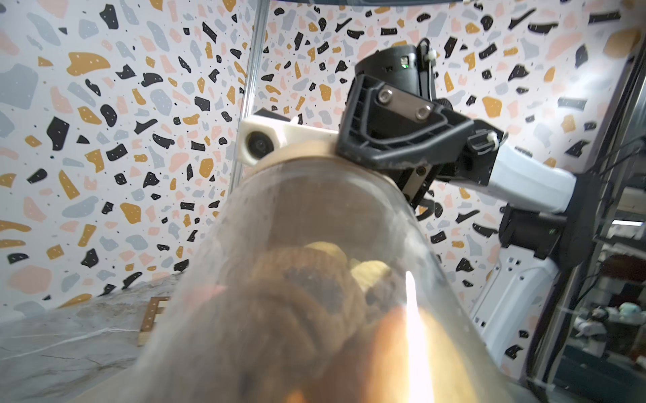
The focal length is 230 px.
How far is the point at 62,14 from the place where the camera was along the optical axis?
0.415 metres

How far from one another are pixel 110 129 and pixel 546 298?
109.3cm

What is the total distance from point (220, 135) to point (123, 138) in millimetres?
280

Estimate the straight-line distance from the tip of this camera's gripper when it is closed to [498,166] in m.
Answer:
0.257

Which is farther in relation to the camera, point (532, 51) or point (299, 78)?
point (299, 78)

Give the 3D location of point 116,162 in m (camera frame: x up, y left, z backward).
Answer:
(0.107, 0.481, -0.536)

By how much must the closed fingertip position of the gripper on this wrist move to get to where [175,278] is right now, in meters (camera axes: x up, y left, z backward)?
(-0.141, 0.430, -0.579)

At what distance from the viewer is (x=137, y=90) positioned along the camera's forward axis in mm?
539

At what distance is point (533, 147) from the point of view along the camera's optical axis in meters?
0.578

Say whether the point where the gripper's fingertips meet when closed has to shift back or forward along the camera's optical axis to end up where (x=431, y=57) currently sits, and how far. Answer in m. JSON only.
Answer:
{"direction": "forward", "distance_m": 0.093}

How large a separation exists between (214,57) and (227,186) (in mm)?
394

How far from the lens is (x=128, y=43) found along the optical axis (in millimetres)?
506

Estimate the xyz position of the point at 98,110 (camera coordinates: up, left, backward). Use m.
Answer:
(0.202, 0.476, -0.487)

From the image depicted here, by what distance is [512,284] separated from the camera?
1.108ft

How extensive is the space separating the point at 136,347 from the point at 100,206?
0.319m

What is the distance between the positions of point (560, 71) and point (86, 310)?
1.208 metres

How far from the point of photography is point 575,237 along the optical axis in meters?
0.307

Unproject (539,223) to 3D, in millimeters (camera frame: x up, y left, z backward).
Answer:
(-17, -317, -324)

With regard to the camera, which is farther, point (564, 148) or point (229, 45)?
point (229, 45)

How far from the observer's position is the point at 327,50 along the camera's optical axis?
2.507 feet

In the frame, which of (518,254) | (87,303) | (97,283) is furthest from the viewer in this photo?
(97,283)

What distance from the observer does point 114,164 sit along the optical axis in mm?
531

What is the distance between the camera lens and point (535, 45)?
0.573 m

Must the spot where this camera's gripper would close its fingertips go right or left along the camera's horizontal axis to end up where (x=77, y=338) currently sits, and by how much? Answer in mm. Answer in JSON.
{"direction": "left", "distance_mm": 442}

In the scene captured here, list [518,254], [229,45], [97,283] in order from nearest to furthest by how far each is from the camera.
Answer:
1. [518,254]
2. [97,283]
3. [229,45]

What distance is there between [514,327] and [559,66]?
2.035 ft

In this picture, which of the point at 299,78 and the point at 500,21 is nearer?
the point at 500,21
